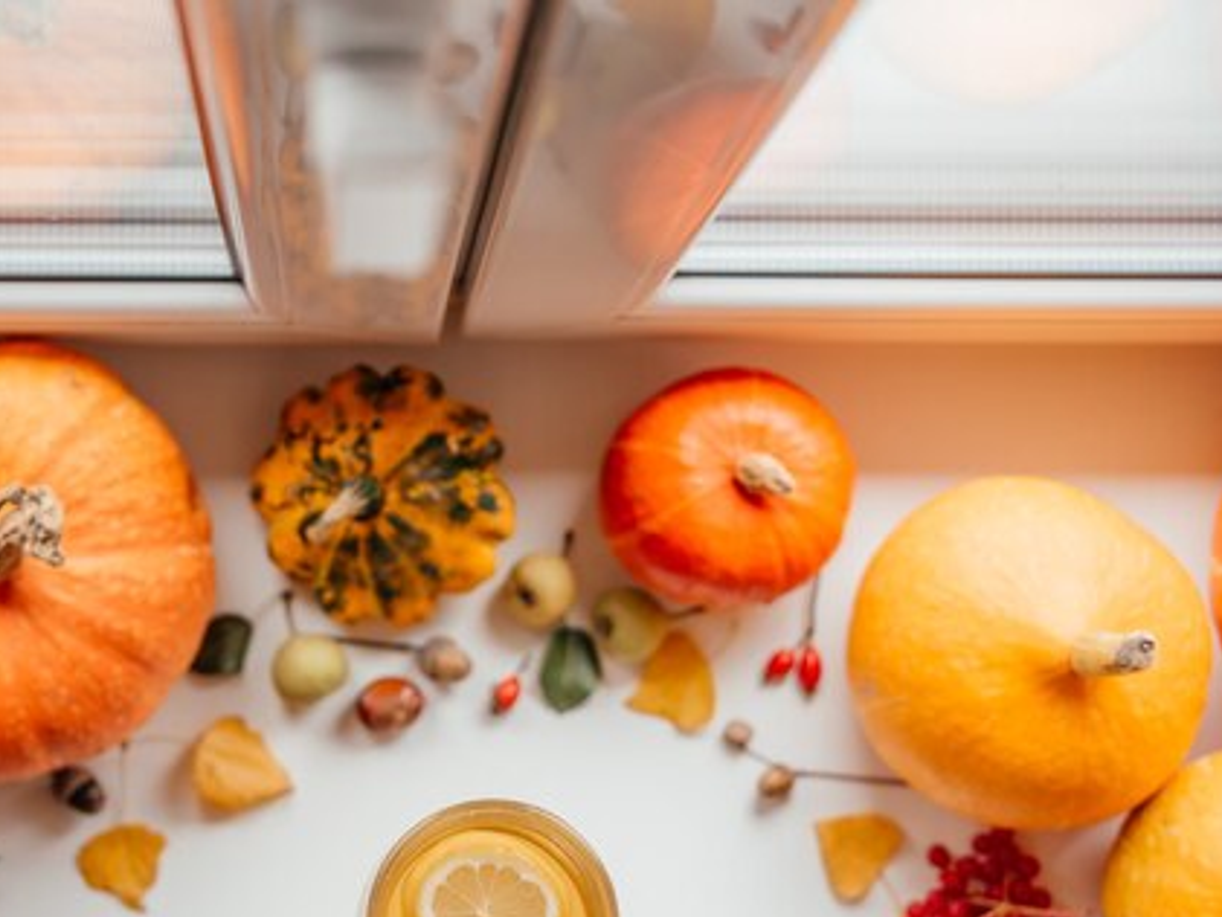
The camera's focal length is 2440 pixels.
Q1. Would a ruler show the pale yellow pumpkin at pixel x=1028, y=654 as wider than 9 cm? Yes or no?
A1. Yes.

